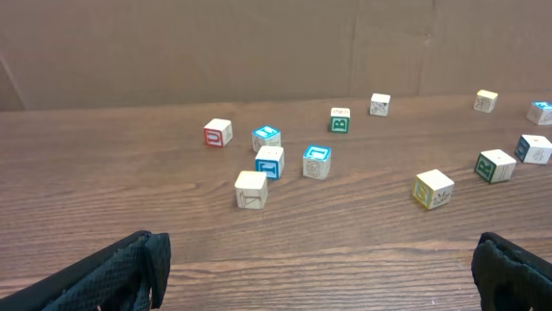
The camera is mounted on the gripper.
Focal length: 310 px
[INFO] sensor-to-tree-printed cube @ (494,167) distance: 385 mm
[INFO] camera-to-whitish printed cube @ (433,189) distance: 339 mm
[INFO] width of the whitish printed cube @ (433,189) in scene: 45 mm
